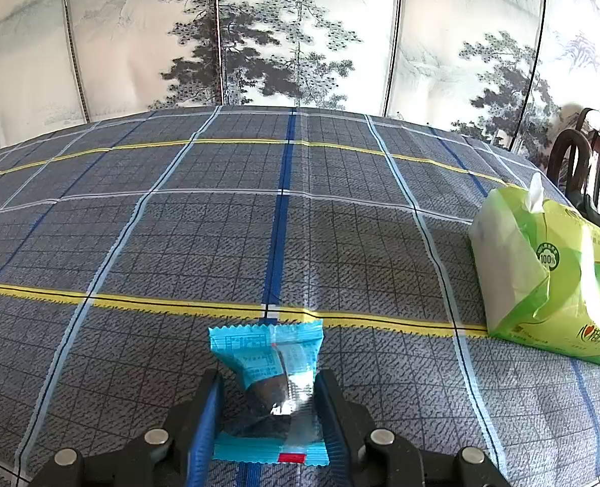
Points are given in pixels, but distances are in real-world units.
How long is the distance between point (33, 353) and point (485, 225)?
0.926 ft

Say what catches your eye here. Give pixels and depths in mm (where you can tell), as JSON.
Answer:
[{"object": "green tissue pack", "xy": [554, 281]}, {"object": "wide tabletop", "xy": [171, 230], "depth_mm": 192}, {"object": "blue snack packet", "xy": [272, 375], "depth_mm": 96}, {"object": "painted folding screen", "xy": [272, 33], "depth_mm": 706}]

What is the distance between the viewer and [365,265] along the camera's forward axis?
0.180 meters

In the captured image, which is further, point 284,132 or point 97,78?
point 97,78

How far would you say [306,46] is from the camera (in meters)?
0.745

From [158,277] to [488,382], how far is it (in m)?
0.187

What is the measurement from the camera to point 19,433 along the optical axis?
0.078 metres

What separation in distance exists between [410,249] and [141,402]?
179mm

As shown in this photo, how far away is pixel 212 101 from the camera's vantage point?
2.689 feet

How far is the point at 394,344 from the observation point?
0.459 ft

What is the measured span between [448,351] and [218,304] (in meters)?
0.121

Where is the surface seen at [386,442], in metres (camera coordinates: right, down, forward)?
(0.024, 0.050, 0.067)

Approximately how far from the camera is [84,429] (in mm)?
90

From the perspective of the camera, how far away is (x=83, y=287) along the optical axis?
0.150 meters

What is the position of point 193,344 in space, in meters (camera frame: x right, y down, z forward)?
(-0.049, 0.046, 0.130)

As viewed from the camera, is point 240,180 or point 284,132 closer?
point 240,180

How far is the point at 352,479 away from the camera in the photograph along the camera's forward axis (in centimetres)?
5.7

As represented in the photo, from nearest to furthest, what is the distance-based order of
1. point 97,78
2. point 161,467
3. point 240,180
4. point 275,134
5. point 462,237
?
point 161,467 → point 462,237 → point 240,180 → point 275,134 → point 97,78
